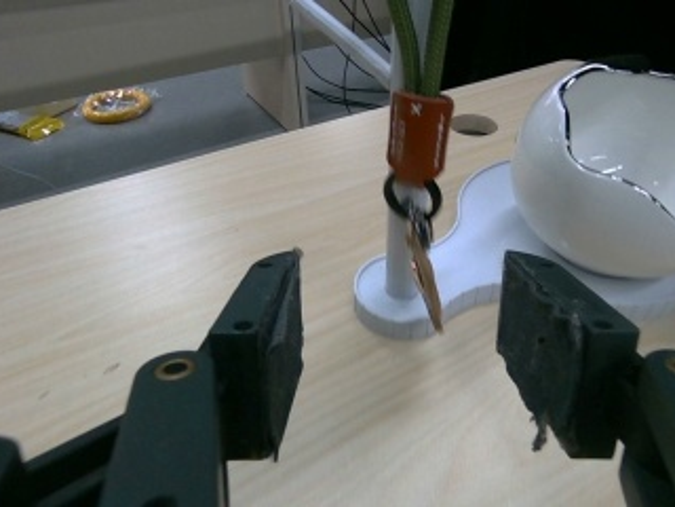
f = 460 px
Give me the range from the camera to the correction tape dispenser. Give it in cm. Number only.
Not in view

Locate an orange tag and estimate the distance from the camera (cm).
(418, 138), 18.1 cm

